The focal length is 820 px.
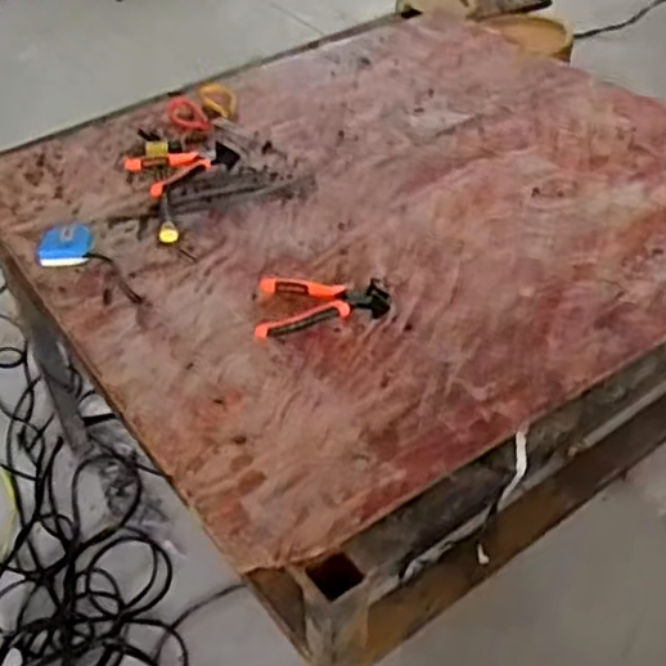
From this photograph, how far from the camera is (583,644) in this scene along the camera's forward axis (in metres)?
1.49

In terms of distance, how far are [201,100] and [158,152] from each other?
0.19 metres

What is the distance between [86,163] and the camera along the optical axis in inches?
52.40

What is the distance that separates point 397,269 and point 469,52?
0.66 meters

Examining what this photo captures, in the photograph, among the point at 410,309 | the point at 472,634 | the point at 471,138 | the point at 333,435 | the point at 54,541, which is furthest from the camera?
the point at 54,541

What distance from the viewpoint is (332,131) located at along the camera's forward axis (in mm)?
1366

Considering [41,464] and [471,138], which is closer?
[471,138]

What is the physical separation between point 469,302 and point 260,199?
0.37 m

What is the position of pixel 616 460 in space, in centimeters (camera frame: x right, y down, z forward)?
(36.7, 16.6, 109.5)

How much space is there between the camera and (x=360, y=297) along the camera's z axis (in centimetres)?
102.2

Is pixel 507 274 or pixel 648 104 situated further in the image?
pixel 648 104

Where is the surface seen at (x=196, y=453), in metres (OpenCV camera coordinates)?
(-0.148, 0.130, 0.885)

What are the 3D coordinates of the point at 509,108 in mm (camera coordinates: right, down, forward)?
(296, -377, 1403)

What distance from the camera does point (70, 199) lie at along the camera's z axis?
125.1 cm

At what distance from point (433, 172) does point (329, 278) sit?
287 mm

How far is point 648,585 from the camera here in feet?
4.98

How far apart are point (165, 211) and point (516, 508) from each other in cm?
63.3

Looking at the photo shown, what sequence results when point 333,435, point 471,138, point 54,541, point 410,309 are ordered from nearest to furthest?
point 333,435, point 410,309, point 471,138, point 54,541

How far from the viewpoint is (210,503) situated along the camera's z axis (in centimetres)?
83.2

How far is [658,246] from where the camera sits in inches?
44.73

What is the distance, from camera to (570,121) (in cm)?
136.1

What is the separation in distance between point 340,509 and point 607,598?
88.6 cm

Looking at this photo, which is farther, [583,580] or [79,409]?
[79,409]
